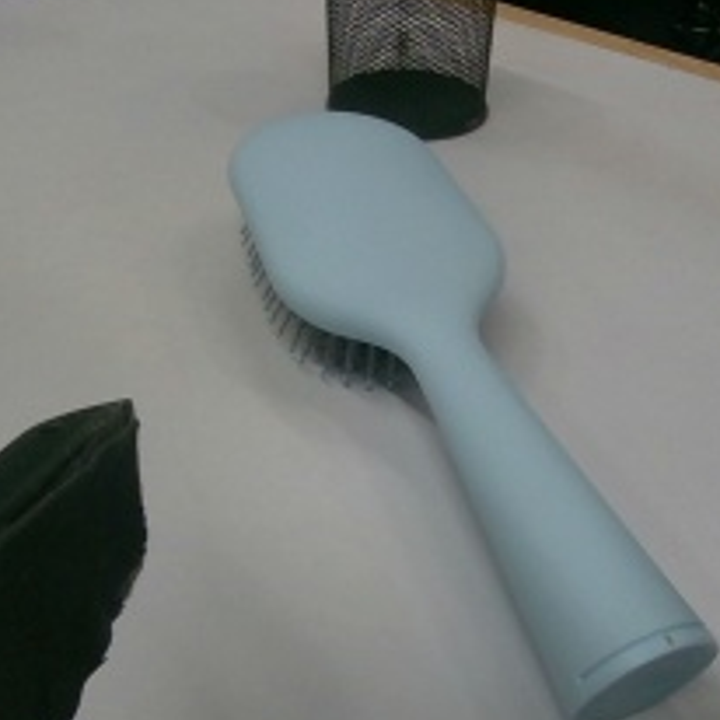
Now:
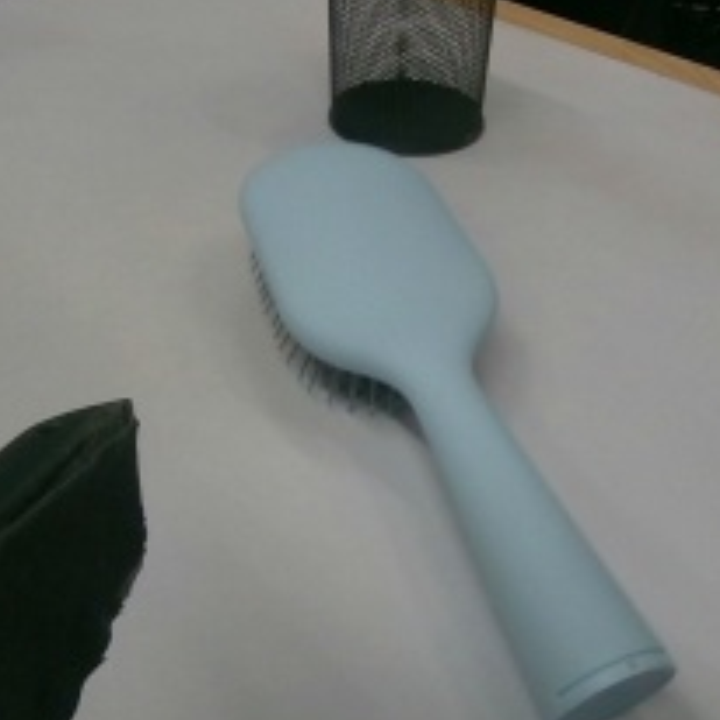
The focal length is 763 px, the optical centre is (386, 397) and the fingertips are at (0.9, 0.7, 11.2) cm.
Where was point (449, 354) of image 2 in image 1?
[455, 321]
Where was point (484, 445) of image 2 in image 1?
[493, 410]
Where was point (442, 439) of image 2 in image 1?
[449, 409]
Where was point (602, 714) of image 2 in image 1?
[633, 704]
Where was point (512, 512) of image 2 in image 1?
[526, 478]
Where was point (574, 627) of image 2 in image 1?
[600, 601]
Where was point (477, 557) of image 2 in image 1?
[487, 531]
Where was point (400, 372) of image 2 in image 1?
[401, 338]
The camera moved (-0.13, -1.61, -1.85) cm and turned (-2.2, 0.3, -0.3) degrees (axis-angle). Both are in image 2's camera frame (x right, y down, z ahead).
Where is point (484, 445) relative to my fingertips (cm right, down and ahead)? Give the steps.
Same point in image 1: (493, 410)
Lens distortion: small
Corrected for the turn = (493, 410) rotated by (2.2, -0.3, 0.3) degrees = (489, 381)
Shift in y = 381 - 445 = -64 px
Pixels from centre = 381 - 397 = -16 px
Depth = (focal length * move down - pixels from centre * move ahead) / shift = (763 * (-1.61) - (-16) * (-1.85)) / (-64) = (-1228.43 - 29.6) / (-64) = -1258.03 / (-64) = 19.7 cm
Right of the camera = (x - centre x) * depth / focal length = (484 - 386) * 19.7 / 763 = 2.5 cm
Down from the camera = (y - centre y) * depth / focal length = (445 - 397) * 19.7 / 763 = 1.2 cm
From the fingertips = (right, down, depth) - fingertips = (2.5, 1.2, 19.7) - (0.9, 0.7, 11.2) = (1.6, 0.5, 8.5) cm
Would the fingertips close on that exact spot? no
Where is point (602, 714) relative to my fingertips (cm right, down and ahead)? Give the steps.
Same point in image 1: (633, 704)
Lens distortion: small
Corrected for the turn = (633, 704) rotated by (2.2, -0.3, 0.3) degrees = (624, 671)
Shift in y = 671 - 714 = -43 px
Pixels from centre = 671 - 397 = 274 px
Depth = (focal length * move down - pixels from centre * move ahead) / shift = (763 * (-1.61) - 274 * (-1.85)) / (-43) = (-1228.43 - (-506.9)) / (-43) = -721.53 / (-43) = 16.8 cm
Right of the camera = (x - centre x) * depth / focal length = (602 - 386) * 16.8 / 763 = 4.8 cm
Down from the camera = (y - centre y) * depth / focal length = (714 - 397) * 16.8 / 763 = 7.0 cm
From the fingertips = (right, down, depth) - fingertips = (4.8, 7.0, 16.8) - (0.9, 0.7, 11.2) = (3.9, 6.3, 5.6) cm
Would the fingertips close on that exact spot? no
